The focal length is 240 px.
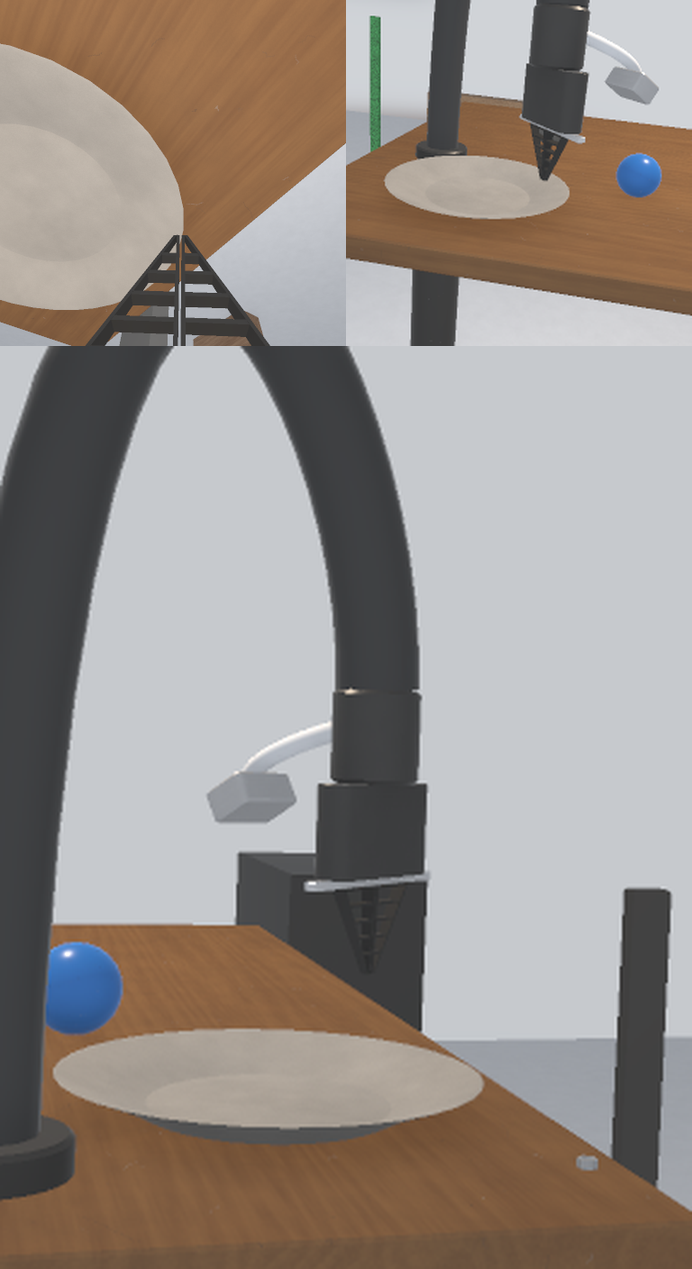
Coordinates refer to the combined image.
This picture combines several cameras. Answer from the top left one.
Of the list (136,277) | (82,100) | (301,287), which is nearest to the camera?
(82,100)

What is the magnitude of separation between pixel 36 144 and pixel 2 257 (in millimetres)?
139

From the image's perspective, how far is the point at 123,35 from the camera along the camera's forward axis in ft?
0.470

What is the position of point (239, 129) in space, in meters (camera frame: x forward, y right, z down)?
(0.171, 0.048, -0.031)

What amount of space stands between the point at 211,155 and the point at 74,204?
122 millimetres

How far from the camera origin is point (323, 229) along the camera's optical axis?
1.434 m

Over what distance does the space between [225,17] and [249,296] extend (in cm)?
200.5

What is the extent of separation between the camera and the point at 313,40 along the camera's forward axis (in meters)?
0.142

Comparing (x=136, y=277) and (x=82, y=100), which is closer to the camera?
(x=82, y=100)

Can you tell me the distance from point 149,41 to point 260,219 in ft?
4.632

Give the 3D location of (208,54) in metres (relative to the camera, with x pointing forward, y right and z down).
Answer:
(0.147, 0.022, -0.073)

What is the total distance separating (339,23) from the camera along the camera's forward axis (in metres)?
0.138

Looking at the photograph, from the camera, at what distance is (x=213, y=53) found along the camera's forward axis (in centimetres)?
14.7

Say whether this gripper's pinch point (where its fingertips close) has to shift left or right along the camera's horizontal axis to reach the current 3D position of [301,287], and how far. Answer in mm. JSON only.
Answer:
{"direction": "right", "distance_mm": 922}

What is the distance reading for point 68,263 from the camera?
0.242 metres

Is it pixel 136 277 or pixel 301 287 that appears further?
pixel 301 287

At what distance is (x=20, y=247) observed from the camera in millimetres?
233

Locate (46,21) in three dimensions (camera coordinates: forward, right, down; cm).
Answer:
(14.0, -7.4, -8.9)

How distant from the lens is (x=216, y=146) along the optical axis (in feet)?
0.585

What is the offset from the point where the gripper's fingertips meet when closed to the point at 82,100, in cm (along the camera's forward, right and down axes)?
(0.9, -6.0, -8.2)

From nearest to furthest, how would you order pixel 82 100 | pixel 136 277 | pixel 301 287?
pixel 82 100 → pixel 136 277 → pixel 301 287

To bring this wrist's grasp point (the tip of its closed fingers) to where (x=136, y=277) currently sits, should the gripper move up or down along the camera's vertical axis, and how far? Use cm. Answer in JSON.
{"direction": "down", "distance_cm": 6.4}

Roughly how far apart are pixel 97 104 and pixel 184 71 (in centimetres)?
5.9

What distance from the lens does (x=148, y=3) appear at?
13.5 centimetres

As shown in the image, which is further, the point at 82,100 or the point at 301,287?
the point at 301,287

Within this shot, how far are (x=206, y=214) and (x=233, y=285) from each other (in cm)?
175.4
